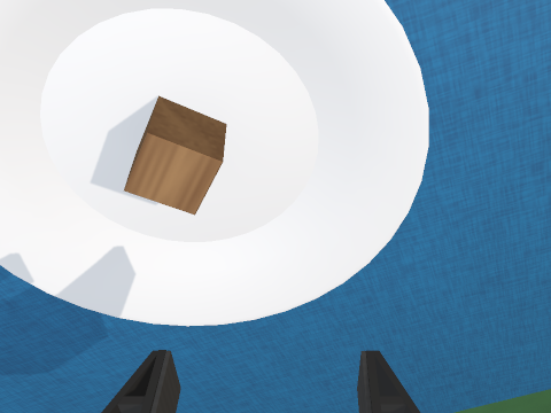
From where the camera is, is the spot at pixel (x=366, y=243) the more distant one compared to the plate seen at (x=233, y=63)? yes
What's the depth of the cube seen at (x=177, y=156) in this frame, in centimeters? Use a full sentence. From the viewpoint of this photo, the cube seen at (x=177, y=156) is 20.4 centimeters away.
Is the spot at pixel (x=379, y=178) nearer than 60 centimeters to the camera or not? yes
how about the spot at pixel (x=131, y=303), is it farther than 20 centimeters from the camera yes
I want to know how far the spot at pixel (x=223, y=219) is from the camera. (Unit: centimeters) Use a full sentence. The spot at pixel (x=223, y=219) has a depth from the camera of 26.5 centimeters.
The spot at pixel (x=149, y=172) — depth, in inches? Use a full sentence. The camera is separated from the spot at pixel (x=149, y=172) by 8.2 inches.
